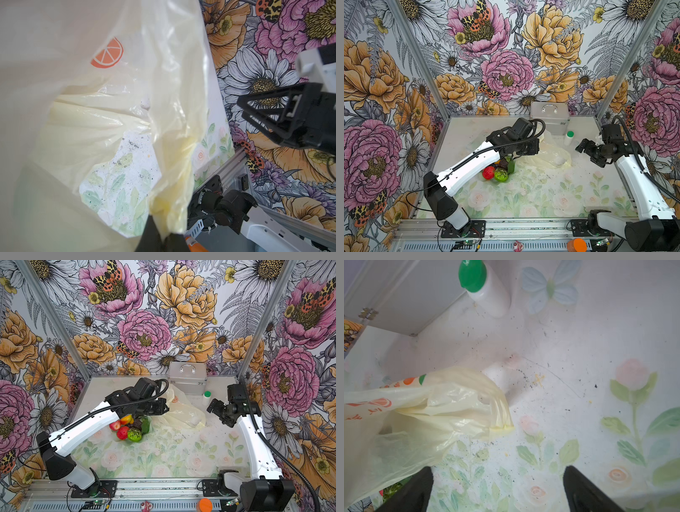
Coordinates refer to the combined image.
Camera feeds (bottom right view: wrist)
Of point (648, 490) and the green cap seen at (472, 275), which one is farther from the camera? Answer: point (648, 490)
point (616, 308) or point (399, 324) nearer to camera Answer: point (616, 308)
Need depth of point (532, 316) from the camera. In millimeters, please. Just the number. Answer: 283
